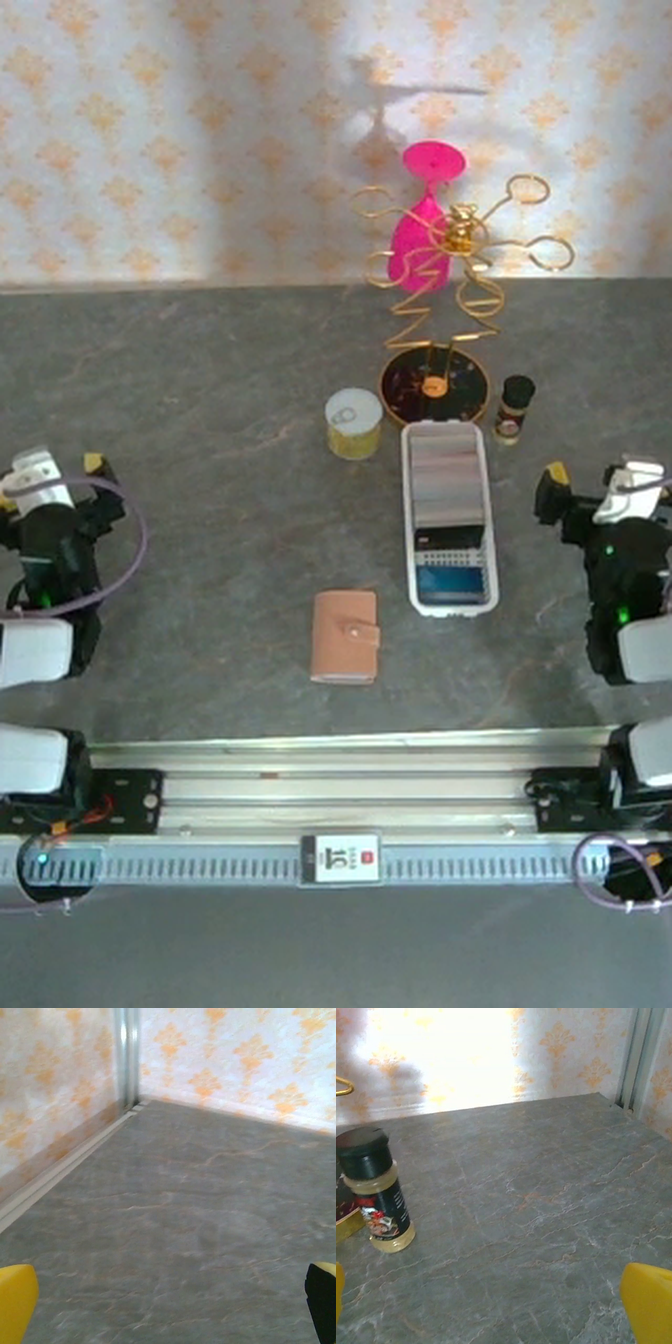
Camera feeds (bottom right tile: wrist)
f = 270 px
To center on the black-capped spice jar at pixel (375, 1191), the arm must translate left.
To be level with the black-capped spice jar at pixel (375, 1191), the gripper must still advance 110 millimeters.
